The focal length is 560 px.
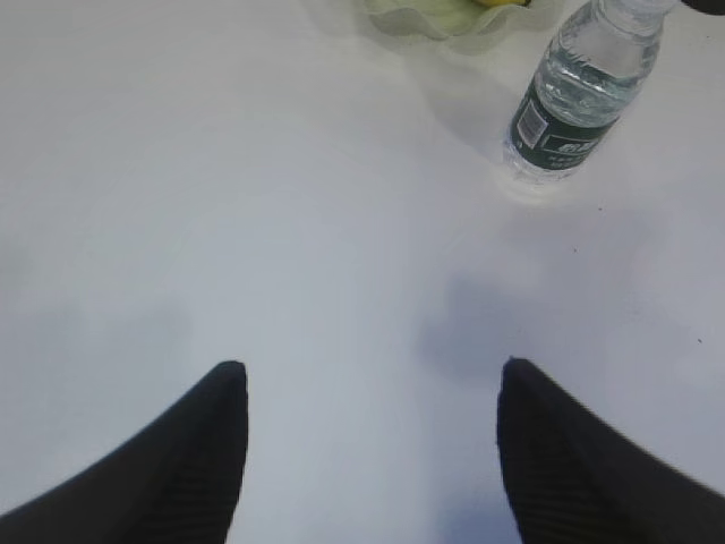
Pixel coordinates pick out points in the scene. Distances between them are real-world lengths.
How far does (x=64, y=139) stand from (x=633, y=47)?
0.384 metres

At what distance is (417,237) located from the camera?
40.1 cm

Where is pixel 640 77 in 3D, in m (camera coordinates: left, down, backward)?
(-0.154, -0.098, -0.313)

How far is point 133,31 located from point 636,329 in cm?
44.3

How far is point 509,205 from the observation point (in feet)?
1.357

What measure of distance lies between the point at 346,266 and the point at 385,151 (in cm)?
9.8

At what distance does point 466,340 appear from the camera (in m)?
0.376

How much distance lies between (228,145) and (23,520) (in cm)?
37.7

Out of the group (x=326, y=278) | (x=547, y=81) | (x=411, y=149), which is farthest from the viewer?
(x=411, y=149)

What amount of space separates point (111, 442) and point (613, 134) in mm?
419

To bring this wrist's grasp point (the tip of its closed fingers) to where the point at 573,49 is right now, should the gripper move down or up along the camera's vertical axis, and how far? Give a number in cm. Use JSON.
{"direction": "up", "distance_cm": 14.5}

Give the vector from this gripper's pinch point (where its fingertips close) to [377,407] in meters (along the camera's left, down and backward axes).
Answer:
(-0.007, 0.067, -0.238)

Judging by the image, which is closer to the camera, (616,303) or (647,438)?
(647,438)

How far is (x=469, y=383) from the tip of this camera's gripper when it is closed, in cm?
26.1

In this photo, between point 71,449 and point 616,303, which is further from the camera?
point 616,303

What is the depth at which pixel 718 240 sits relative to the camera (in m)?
0.411

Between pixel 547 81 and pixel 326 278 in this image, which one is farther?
pixel 326 278

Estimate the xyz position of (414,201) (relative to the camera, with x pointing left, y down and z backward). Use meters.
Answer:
(-0.038, -0.039, -0.411)

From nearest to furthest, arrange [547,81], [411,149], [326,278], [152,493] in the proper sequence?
[152,493] → [547,81] → [326,278] → [411,149]

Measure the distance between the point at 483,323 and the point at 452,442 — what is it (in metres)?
0.081

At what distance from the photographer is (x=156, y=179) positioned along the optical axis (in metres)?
0.408

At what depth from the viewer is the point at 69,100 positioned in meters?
0.427

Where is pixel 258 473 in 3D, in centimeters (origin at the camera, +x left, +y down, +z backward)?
(6.4, 13.4, -34.3)

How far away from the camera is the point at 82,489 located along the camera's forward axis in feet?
0.240

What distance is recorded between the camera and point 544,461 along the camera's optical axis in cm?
9.4

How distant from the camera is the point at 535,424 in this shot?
9.7 cm

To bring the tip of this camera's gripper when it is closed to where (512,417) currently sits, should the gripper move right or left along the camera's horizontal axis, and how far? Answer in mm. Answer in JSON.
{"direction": "right", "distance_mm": 27}
